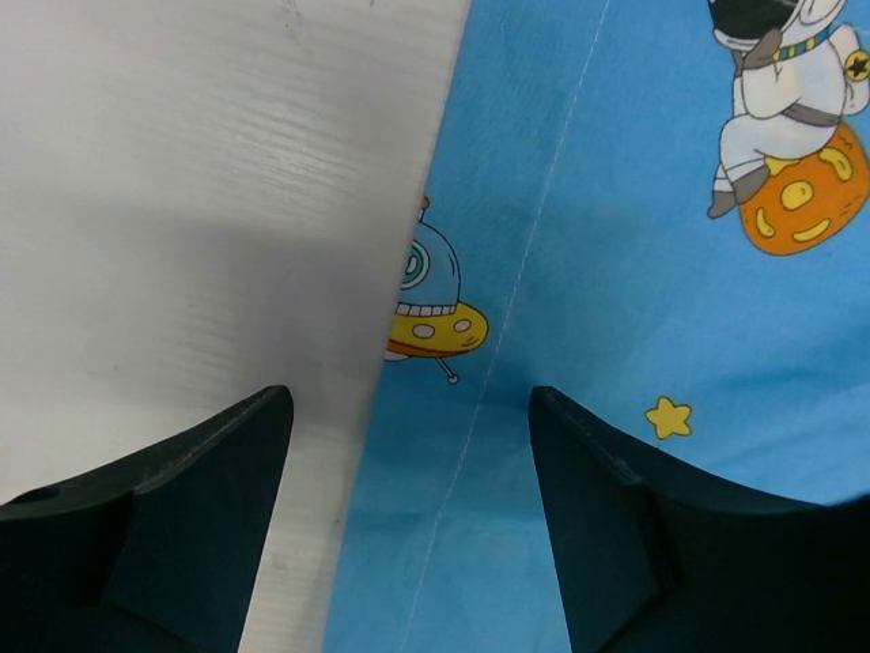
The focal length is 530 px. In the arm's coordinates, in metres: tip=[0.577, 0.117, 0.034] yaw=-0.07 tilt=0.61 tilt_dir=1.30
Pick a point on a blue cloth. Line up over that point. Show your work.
Blue cloth: pixel (566, 231)
Where the gripper would land: (410, 395)
Offset right in the picture ≈ 0.040 m
Offset up in the picture ≈ 0.045 m
Picture right, in the arm's axes = (cos(yaw), sin(yaw)) = (cos(-0.07), sin(-0.07)) = (0.998, -0.070)
Picture up, in the arm's axes = (-sin(yaw), cos(yaw)) = (0.070, 0.998)
Move = offset right × picture right + offset up × picture up = 0.040 × (0.998, -0.070) + 0.045 × (0.070, 0.998) = (0.043, 0.042) m
Goal = tip + move = (0.577, 0.117) + (0.043, 0.042) = (0.620, 0.159) m
Length of the move = √(0.043² + 0.042²) = 0.060 m
Lined up to begin with (within 0.02 m)? 0.060 ≥ 0.02, so no
